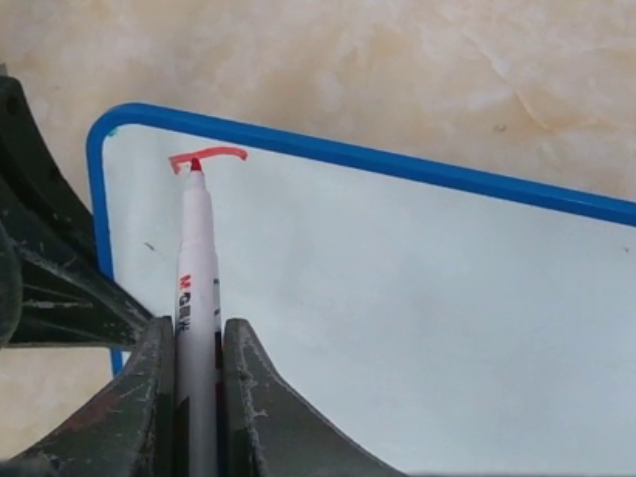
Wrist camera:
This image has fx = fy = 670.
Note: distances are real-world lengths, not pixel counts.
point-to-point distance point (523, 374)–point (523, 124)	184 mm
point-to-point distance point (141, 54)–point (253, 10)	73 mm
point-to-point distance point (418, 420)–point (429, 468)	31 mm
